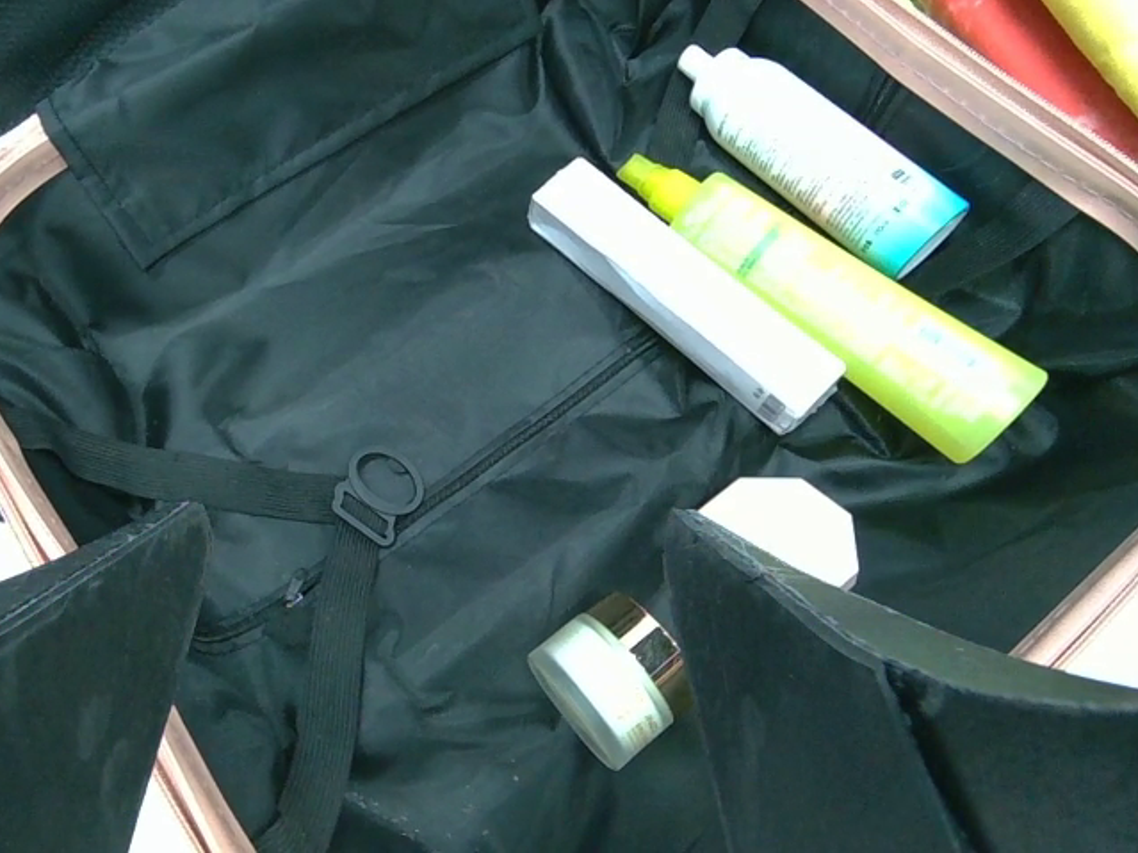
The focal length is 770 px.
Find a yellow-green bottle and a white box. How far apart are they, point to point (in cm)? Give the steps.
Yellow-green bottle: pixel (934, 371), depth ≈ 31.8 cm
White box: pixel (750, 349), depth ≈ 34.1 cm
Offset in the image plane ≈ 6.9 cm
Depth offset = 34.1 - 31.8 = 2.3 cm
Total distance = √(offset in the image plane² + depth offset²) = √(6.9² + 2.3²) = 7.3 cm
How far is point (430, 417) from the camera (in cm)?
37.9
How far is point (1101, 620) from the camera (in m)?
0.240
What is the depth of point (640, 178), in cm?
38.7
